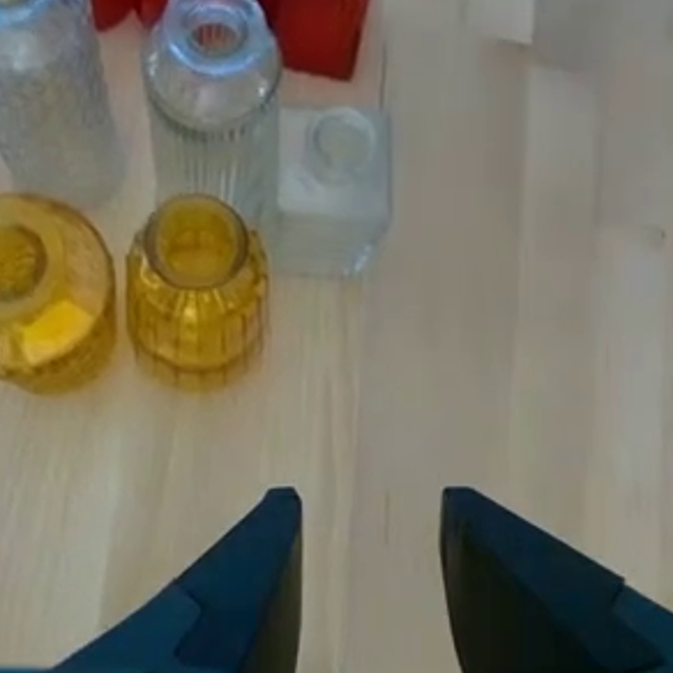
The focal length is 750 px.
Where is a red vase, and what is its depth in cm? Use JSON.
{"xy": [326, 47], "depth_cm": 38.6}
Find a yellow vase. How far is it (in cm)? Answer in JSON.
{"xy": [12, 263], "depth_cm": 26.0}
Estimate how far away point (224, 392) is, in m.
0.357
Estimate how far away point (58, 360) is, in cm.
28.3
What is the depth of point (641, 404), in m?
0.440
